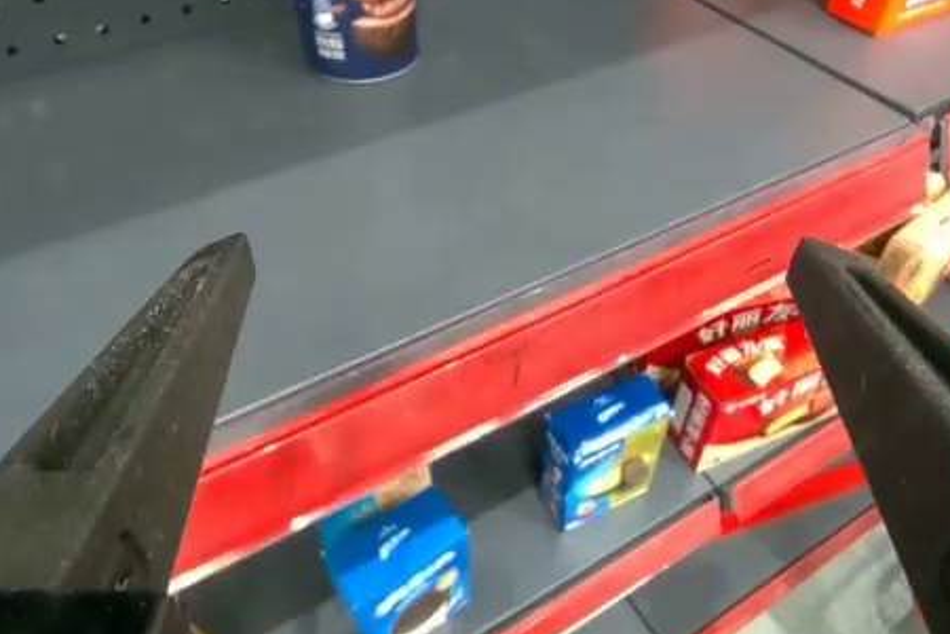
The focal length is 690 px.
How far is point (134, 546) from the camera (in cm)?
8.2
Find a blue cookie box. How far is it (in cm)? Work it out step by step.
Pixel: (397, 552)
Edge pixels: (346, 603), (466, 541)
Span in pixels = √((466 − 346)² + (603 − 541)²) = 135 px
True span ≈ 9.3 cm
Distance from the camera = focal length × true span / span in pixels = 690 × 9.3 / 135 = 47.5 cm
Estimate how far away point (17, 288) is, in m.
0.281
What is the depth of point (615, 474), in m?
0.594
